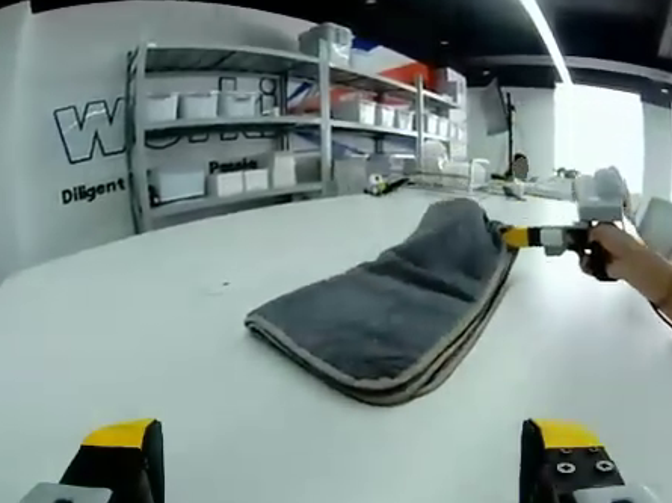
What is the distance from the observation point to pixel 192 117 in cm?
199.0

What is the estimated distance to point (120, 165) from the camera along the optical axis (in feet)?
6.505

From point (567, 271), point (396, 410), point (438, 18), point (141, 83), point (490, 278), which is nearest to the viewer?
point (396, 410)

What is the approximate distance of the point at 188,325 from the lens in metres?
0.310

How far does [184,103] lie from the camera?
192.3cm

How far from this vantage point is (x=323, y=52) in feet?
7.801

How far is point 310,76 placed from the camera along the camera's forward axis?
2.941m

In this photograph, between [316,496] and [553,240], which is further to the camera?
[553,240]

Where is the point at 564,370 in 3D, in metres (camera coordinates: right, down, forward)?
(0.196, 0.096, 0.209)

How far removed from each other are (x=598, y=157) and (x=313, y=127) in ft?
15.992

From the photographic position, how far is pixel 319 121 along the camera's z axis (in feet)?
8.264

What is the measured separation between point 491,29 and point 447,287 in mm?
4749

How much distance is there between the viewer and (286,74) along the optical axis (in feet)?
9.312

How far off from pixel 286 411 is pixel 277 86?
3.231m

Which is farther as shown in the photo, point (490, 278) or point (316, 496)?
point (490, 278)

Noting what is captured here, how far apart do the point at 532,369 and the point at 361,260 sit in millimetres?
320

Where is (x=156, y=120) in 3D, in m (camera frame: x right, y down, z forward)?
(-1.191, -0.910, 1.776)

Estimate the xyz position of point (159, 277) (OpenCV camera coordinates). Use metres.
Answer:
(-0.286, 0.035, 0.462)

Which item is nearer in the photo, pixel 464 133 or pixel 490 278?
pixel 490 278

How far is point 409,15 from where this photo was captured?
301.7 cm

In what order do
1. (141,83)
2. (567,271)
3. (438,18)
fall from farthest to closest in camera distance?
(438,18) > (141,83) > (567,271)

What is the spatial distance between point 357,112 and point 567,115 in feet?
14.211

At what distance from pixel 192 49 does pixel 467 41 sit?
3.890m
